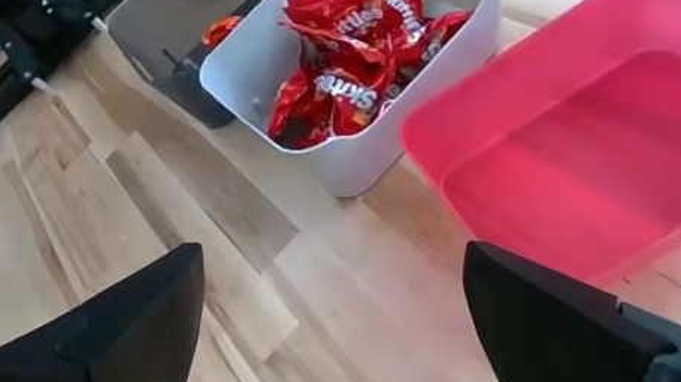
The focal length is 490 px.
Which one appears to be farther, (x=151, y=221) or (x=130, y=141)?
(x=130, y=141)

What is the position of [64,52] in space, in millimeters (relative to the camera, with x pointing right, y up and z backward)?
(-355, 178, -587)

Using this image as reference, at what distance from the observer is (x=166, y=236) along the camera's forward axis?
39.6 cm

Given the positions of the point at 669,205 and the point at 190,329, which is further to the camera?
the point at 669,205

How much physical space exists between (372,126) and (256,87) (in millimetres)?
134

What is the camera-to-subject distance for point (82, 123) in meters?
0.513

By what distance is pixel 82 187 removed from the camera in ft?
1.517

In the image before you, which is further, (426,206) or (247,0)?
(247,0)

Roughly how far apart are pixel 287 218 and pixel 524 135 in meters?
0.172

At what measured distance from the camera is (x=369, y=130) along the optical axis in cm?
30.0

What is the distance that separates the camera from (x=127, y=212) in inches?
16.73

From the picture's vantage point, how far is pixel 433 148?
310mm

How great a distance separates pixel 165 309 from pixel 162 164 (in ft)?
1.266

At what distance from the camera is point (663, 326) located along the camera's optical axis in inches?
2.87

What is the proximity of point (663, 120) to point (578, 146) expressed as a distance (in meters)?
0.047

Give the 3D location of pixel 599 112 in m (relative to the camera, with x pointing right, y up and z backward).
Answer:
(0.160, 0.049, -0.316)

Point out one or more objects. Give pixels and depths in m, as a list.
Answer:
- red candy packets (353, 52): 0.330 m

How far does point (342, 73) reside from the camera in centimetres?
32.6
